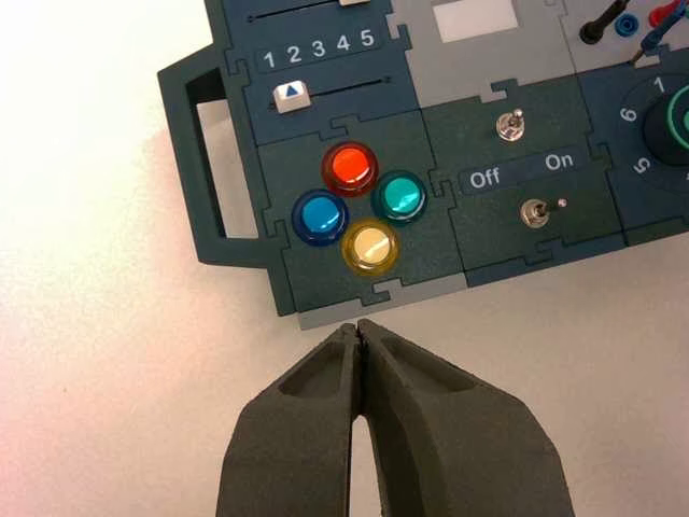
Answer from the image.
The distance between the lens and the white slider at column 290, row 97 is 26.5 centimetres.
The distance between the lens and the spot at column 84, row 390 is 29.5 centimetres.
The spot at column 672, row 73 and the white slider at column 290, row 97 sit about 23.4 centimetres from each other.
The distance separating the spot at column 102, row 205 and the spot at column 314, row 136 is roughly 15.3 centimetres.
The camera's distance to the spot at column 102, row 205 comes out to 30.7 centimetres.
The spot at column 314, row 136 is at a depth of 27.1 centimetres.
